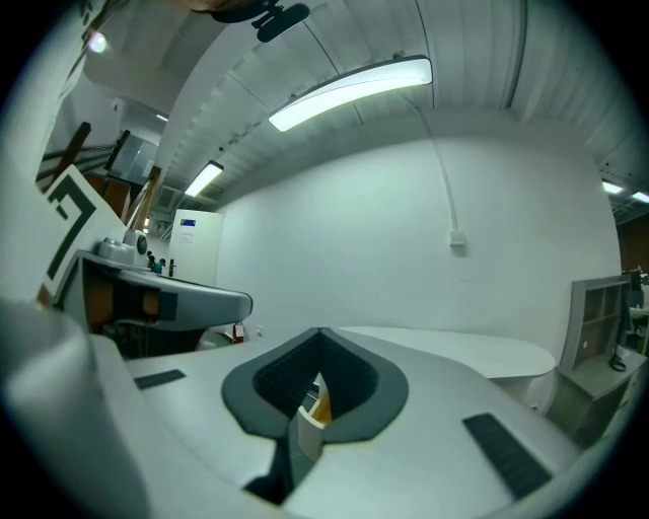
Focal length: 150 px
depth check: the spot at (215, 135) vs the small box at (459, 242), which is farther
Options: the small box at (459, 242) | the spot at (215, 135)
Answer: the spot at (215, 135)
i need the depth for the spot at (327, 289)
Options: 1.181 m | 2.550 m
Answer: 1.181 m
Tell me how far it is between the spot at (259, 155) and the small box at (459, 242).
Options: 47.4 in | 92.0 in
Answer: 92.0 in
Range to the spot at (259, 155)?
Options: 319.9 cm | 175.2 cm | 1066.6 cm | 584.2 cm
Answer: 175.2 cm
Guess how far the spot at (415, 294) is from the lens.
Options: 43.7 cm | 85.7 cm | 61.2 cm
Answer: 85.7 cm
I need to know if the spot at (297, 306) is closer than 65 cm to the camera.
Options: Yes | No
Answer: No
